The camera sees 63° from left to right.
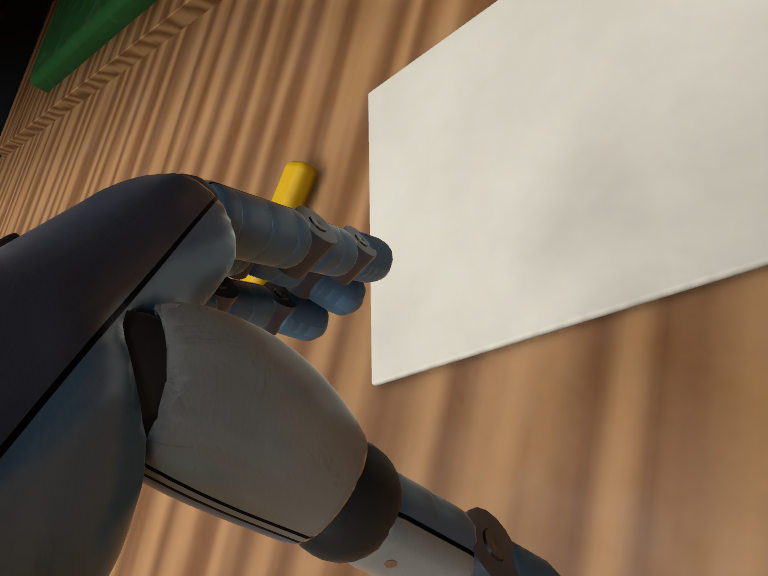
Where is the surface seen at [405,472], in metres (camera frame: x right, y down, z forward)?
(0.009, 0.078, 0.264)

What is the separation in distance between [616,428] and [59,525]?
18.4 centimetres

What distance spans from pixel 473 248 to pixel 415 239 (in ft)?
0.122

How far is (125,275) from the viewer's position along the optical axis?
82mm

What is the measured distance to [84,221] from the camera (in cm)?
8.9

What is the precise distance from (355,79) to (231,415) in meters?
0.345

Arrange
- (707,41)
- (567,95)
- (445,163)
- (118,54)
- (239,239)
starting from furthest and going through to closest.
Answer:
(118,54) → (445,163) → (567,95) → (707,41) → (239,239)

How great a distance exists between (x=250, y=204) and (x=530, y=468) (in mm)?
149

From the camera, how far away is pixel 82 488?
63 mm

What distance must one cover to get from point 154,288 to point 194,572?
31.5 centimetres

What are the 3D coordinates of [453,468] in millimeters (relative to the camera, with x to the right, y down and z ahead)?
(28, 72, 247)

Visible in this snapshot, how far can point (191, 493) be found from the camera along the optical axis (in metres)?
0.080

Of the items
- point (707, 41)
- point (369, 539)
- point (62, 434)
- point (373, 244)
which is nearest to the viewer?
point (62, 434)

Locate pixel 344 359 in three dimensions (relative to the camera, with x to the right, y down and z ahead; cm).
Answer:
(-2.0, 3.6, 31.4)

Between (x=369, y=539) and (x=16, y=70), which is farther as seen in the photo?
(x=16, y=70)

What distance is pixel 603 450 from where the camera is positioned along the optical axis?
20.8cm

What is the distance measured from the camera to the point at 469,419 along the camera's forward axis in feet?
0.818

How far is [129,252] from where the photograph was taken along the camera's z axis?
0.283 feet

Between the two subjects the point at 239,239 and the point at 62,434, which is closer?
the point at 62,434

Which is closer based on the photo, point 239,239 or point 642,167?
point 239,239

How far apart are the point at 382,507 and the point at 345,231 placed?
0.089m

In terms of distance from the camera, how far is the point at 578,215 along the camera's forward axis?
0.782 feet

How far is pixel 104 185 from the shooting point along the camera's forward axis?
2.266 ft
